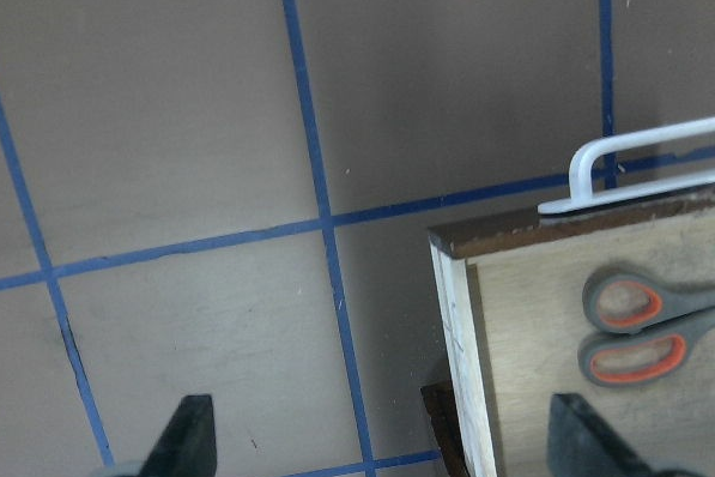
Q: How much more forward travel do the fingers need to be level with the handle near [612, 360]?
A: approx. 207 millimetres
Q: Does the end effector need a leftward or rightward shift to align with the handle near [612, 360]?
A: right
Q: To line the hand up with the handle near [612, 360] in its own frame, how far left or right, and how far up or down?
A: right by 165 millimetres, down by 70 millimetres
